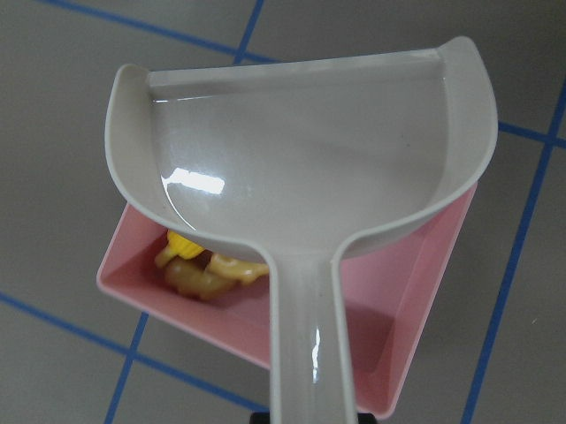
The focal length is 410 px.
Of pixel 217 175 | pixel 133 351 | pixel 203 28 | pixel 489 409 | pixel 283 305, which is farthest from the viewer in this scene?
pixel 203 28

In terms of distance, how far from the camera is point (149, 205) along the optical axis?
0.683ft

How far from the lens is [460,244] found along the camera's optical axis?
47.6cm

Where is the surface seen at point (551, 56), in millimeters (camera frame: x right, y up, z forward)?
(317, 187, 483)

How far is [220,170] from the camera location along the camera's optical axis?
25.0cm

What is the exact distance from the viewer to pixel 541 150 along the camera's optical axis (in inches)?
18.67

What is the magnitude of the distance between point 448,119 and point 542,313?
32.9cm

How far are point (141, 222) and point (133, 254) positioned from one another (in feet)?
0.129

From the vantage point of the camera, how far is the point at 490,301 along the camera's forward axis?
46.4 centimetres

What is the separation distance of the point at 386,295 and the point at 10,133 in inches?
21.87

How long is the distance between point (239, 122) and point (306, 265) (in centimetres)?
12.9

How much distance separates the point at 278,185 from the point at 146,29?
439mm

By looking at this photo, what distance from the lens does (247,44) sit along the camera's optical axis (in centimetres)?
54.1

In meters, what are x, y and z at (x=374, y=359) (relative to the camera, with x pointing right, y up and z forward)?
(0.104, -0.166, 0.468)

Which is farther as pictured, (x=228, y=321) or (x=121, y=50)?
(x=121, y=50)

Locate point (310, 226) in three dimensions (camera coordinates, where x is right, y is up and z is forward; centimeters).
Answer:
(1.5, -0.7, 23.1)

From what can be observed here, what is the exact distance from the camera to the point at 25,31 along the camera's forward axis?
59.5 cm

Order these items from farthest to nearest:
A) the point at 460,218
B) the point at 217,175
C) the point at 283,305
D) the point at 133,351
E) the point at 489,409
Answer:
the point at 133,351 → the point at 489,409 → the point at 460,218 → the point at 217,175 → the point at 283,305

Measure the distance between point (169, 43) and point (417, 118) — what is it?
0.426 metres

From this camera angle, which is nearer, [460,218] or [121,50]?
[460,218]

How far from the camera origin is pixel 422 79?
25.3 cm

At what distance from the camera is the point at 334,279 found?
0.518 ft
